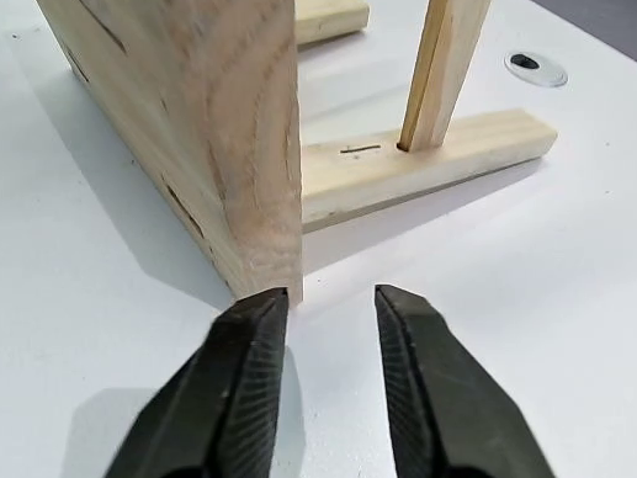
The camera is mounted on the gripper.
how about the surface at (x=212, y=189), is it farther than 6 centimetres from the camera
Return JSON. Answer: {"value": true}
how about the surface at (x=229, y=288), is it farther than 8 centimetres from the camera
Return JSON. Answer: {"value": true}
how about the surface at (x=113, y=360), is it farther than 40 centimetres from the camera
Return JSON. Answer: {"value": false}
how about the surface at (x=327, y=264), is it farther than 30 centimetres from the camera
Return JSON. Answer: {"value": false}
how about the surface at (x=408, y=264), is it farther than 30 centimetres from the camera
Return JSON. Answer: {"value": false}
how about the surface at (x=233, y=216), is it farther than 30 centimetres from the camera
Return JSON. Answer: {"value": false}
